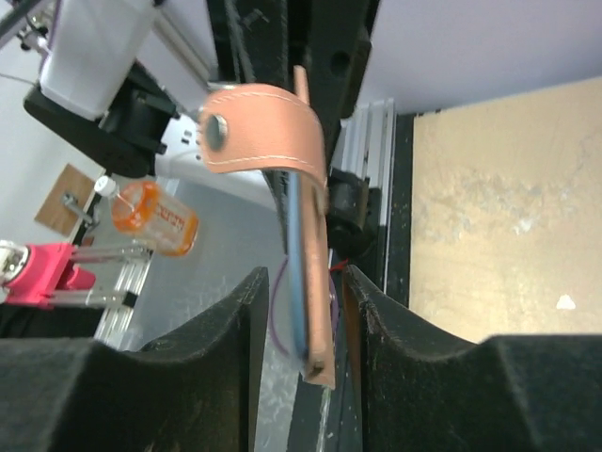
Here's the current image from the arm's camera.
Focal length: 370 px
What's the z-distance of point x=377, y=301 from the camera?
10.0 centimeters.
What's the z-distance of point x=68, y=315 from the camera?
89.0 centimeters.
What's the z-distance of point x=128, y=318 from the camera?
73.4 centimeters.
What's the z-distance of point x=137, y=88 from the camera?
36.8 centimeters.
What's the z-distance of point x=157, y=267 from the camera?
76.8 centimeters.
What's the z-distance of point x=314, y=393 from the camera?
49.6 centimeters.
